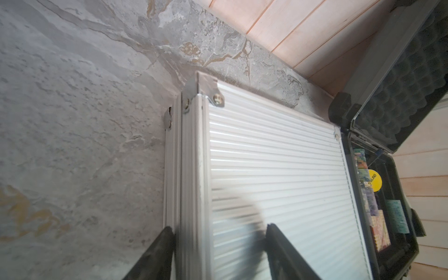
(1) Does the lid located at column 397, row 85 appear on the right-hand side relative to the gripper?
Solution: yes
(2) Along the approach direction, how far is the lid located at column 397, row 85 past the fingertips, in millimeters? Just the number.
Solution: 235
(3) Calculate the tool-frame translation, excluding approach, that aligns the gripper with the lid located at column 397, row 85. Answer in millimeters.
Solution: right by 322, up by 48
